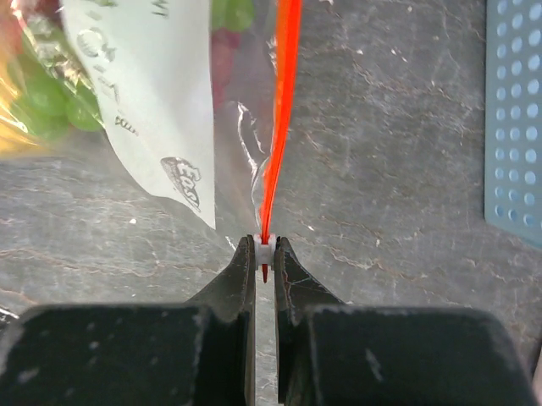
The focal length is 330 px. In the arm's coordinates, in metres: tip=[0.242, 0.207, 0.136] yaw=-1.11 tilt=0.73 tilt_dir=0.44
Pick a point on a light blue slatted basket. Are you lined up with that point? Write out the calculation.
Light blue slatted basket: at (514, 20)
Going straight down, the gripper lands at: (264, 200)
Offset right in the image ≈ 0.166 m
Offset up in the image ≈ 0.127 m
Image right, in the arm's axes = (cos(yaw), sin(yaw)) = (cos(-1.11), sin(-1.11)) = (0.445, -0.896)
Image up, in the arm's axes = (-sin(yaw), cos(yaw)) = (0.896, 0.445)
Move = offset right * image right + offset up * image up = 0.166 * (0.445, -0.896) + 0.127 * (0.896, 0.445) = (0.188, -0.092) m
Goal = tip + move = (0.242, 0.207) + (0.188, -0.092) = (0.430, 0.115) m
Distance to move = sqrt(0.188^2 + (-0.092)^2) = 0.209 m
Lined up (within 0.02 m)? 0.209 >= 0.02, so no
